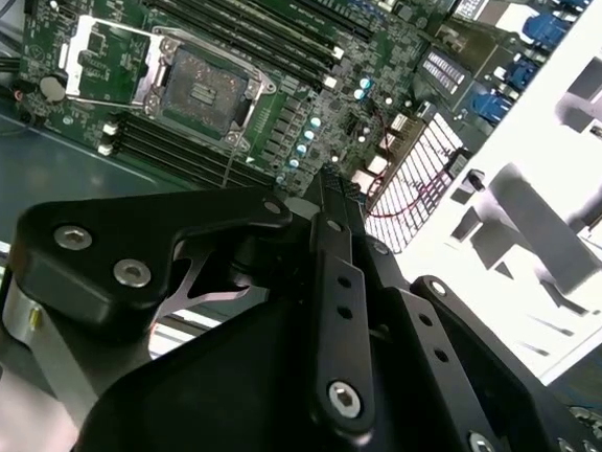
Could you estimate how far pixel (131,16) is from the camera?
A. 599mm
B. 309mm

B.

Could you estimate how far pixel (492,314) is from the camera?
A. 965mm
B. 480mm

B.

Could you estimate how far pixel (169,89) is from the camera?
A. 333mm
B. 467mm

A.

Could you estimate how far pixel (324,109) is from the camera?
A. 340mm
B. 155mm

A.

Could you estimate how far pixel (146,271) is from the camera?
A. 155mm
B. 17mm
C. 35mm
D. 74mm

D.

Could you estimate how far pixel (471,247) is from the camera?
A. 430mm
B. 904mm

A.

